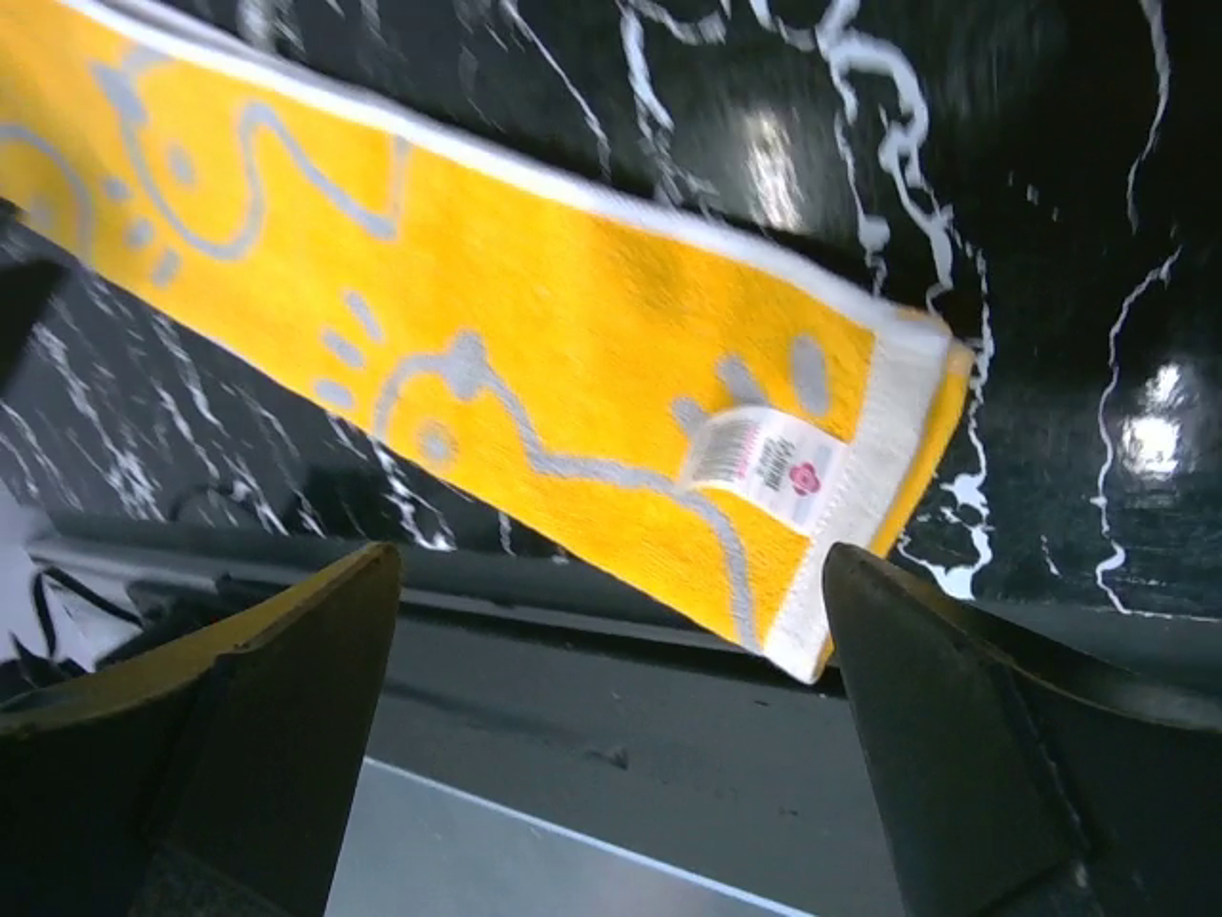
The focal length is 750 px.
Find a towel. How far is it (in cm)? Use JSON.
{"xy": [531, 329], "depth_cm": 22.9}
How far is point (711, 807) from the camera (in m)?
0.303
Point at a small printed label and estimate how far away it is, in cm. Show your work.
Position in the image: (757, 453)
Endpoints: (696, 436), (830, 487)
Apparent size = sqrt((830 - 696)^2 + (487 - 436)^2) = 143 px
True size ≈ 4.0 cm
Distance = focal length * true size / apparent size = 750 * 4.0 / 143 = 21.0 cm
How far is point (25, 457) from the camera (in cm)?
55.1
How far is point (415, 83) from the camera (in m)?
0.219
